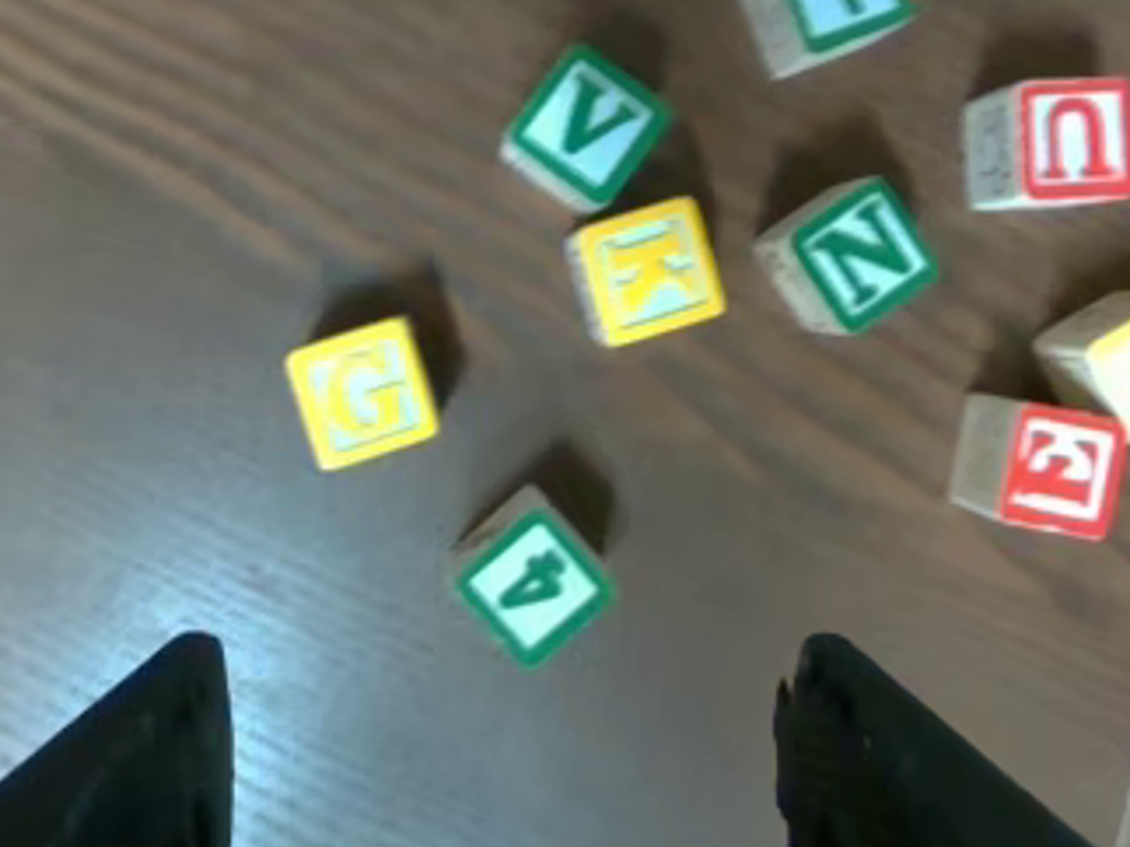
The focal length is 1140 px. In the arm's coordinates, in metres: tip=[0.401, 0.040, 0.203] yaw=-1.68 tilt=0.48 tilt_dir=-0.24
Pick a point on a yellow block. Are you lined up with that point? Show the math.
Yellow block: at (355, 372)
Going straight down, the gripper lands at: (439, 443)
Offset right in the picture ≈ -0.021 m
Offset up in the picture ≈ 0.021 m
Picture right, in the arm's axes = (cos(yaw), sin(yaw)) = (cos(-1.68), sin(-1.68)) = (-0.109, -0.994)
Picture up, in the arm's axes = (-sin(yaw), cos(yaw)) = (0.994, -0.109)
Move = offset right * picture right + offset up * picture up = -0.021 * (-0.109, -0.994) + 0.021 * (0.994, -0.109) = (0.023, 0.019) m
New position = tip + move = (0.401, 0.040) + (0.023, 0.019) = (0.424, 0.059) m
Distance to move = sqrt(0.023^2 + 0.019^2) = 0.030 m
Lined up (within 0.02 m)? 0.030 >= 0.02, so no
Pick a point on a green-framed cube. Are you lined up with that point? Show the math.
Green-framed cube: at (585, 127)
Going straight down, the gripper lands at: (439, 443)
Offset right in the picture ≈ 0.034 m
Offset up in the picture ≈ 0.080 m
Picture right, in the arm's axes = (cos(yaw), sin(yaw)) = (cos(-1.68), sin(-1.68)) = (-0.109, -0.994)
Picture up, in the arm's axes = (-sin(yaw), cos(yaw)) = (0.994, -0.109)
Move = offset right * picture right + offset up * picture up = 0.034 * (-0.109, -0.994) + 0.080 * (0.994, -0.109) = (0.076, -0.043) m
New position = tip + move = (0.401, 0.040) + (0.076, -0.043) = (0.477, -0.003) m
Distance to move = sqrt(0.076^2 + (-0.043)^2) = 0.087 m
Lined up (within 0.02 m)? 0.087 >= 0.02, so no
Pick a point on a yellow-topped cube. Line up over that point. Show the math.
Yellow-topped cube: at (641, 260)
Going straight down, the gripper lands at: (439, 443)
Offset right in the picture ≈ 0.048 m
Offset up in the picture ≈ 0.048 m
Picture right, in the arm's axes = (cos(yaw), sin(yaw)) = (cos(-1.68), sin(-1.68)) = (-0.109, -0.994)
Picture up, in the arm's axes = (-sin(yaw), cos(yaw)) = (0.994, -0.109)
Move = offset right * picture right + offset up * picture up = 0.048 * (-0.109, -0.994) + 0.048 * (0.994, -0.109) = (0.042, -0.053) m
New position = tip + move = (0.401, 0.040) + (0.042, -0.053) = (0.443, -0.013) m
Distance to move = sqrt(0.042^2 + (-0.053)^2) = 0.068 m
Lined up to begin with (within 0.02 m)? 0.068 >= 0.02, so no
